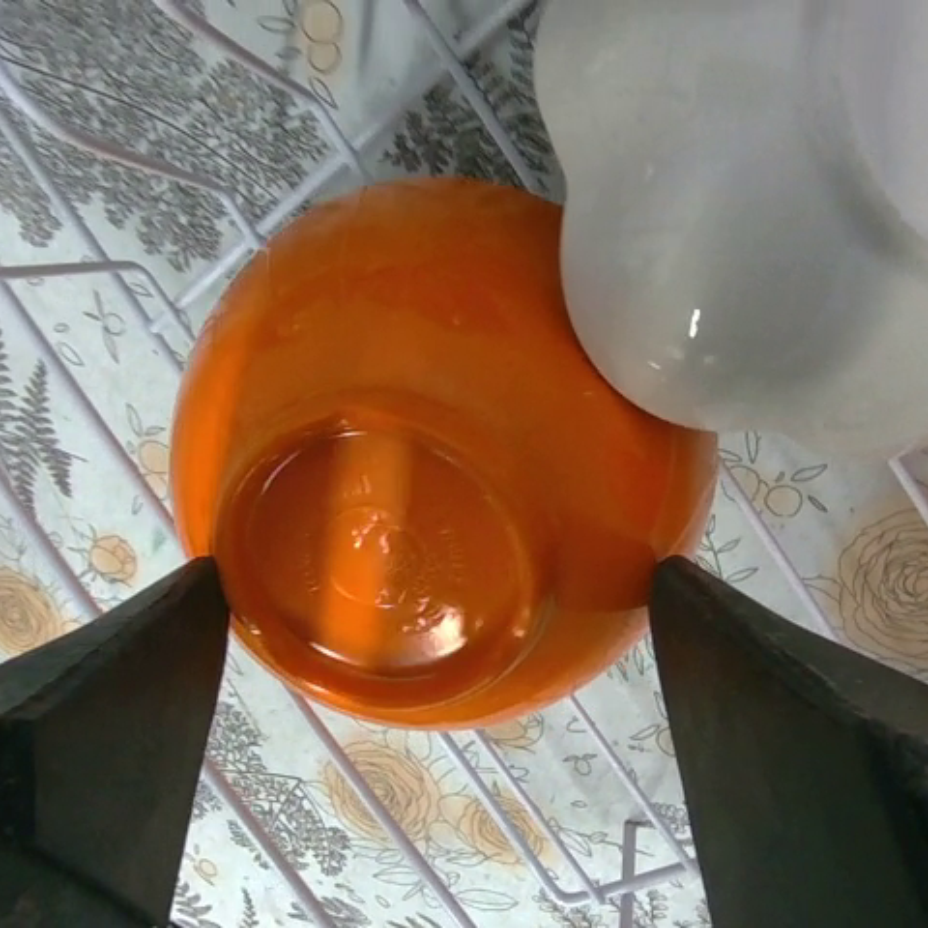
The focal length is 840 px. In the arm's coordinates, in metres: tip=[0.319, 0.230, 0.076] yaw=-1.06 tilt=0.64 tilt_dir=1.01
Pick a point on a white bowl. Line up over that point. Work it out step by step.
White bowl: pixel (855, 165)
Where the gripper would land: (440, 576)
Error right in the picture ≈ 0.059 m
Error up in the picture ≈ 0.069 m
Picture right, in the arm's axes = (cos(yaw), sin(yaw)) = (cos(-1.06), sin(-1.06)) = (0.489, -0.872)
Picture up, in the arm's axes = (-sin(yaw), cos(yaw)) = (0.872, 0.489)
Move = error right × picture right + error up × picture up = 0.059 × (0.489, -0.872) + 0.069 × (0.872, 0.489) = (0.089, -0.018) m
Target = tip + move = (0.319, 0.230) + (0.089, -0.018) = (0.408, 0.212) m
Distance to move = √(0.089² + (-0.018)²) = 0.091 m
Lined up before moving (within 0.02 m)? 0.091 ≥ 0.02, so no
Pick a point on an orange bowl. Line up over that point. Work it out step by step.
Orange bowl: pixel (434, 497)
Where the gripper would land: (440, 576)
Error right in the picture ≈ 0.004 m
Error up in the picture ≈ 0.020 m
Picture right, in the arm's axes = (cos(yaw), sin(yaw)) = (cos(-1.06), sin(-1.06)) = (0.489, -0.872)
Picture up, in the arm's axes = (-sin(yaw), cos(yaw)) = (0.872, 0.489)
Move = error right × picture right + error up × picture up = 0.004 × (0.489, -0.872) + 0.020 × (0.872, 0.489) = (0.019, 0.006) m
Target = tip + move = (0.319, 0.230) + (0.019, 0.006) = (0.338, 0.236) m
Distance to move = √(0.019² + 0.006²) = 0.01992 m
Lined up before moving (within 0.02 m)? 0.01992 < 0.02, so yes
